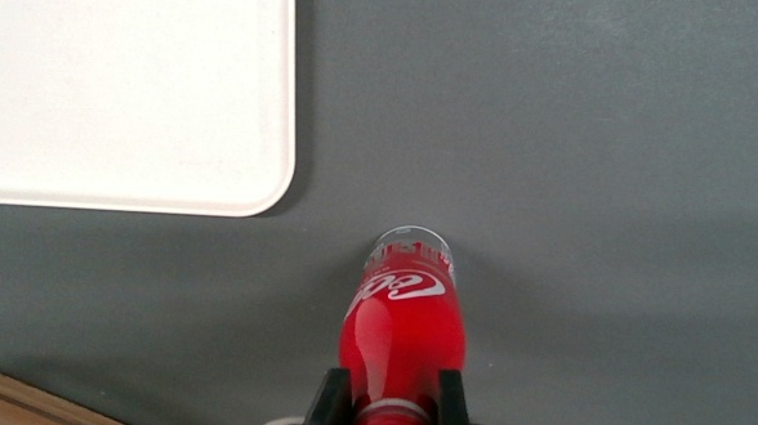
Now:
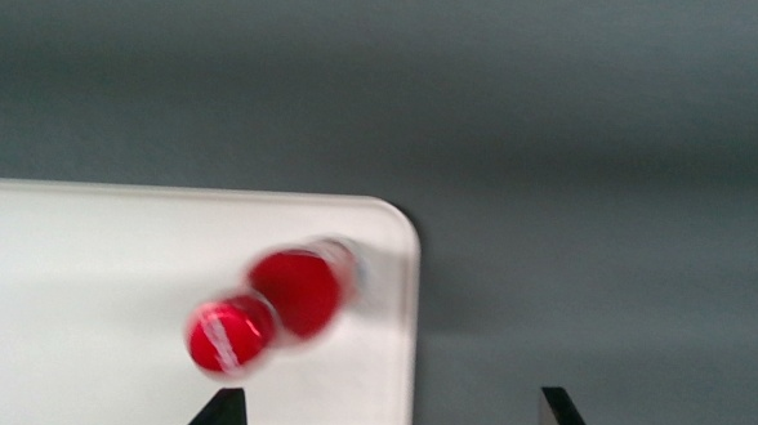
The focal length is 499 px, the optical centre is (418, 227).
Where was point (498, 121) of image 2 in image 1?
out of view
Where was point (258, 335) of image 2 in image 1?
moved
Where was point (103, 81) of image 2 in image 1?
out of view
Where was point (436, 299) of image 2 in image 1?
out of view
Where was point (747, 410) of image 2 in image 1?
[752, 16]
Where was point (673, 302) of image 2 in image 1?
out of view
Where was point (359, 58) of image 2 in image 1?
out of view
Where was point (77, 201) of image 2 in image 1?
out of view
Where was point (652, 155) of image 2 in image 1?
out of view
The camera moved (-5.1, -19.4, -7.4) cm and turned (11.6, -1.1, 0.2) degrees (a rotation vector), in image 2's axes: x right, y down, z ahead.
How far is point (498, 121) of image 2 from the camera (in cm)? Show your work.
Same point in image 1: out of view, so can't triangulate
Depth by eye ≈ 35.6 cm
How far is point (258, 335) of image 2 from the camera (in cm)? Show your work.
Same point in image 1: it moved, so can't triangulate
Depth by eye ≈ 18.6 cm
